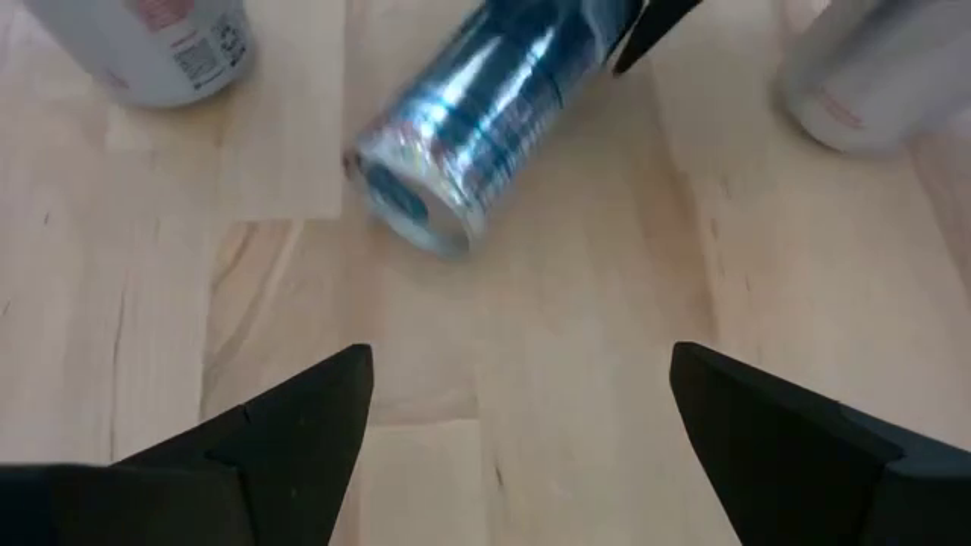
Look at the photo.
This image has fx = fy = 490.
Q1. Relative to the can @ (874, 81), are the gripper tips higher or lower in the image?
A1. Lower

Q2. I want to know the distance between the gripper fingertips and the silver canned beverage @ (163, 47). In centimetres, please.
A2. 16.4 cm

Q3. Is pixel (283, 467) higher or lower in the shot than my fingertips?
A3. Lower

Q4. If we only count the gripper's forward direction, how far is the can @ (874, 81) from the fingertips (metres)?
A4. 0.099 m

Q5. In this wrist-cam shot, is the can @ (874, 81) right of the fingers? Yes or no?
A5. Yes

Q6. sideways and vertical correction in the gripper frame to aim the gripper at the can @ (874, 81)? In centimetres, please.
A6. Right 13.5 cm, up 6.0 cm

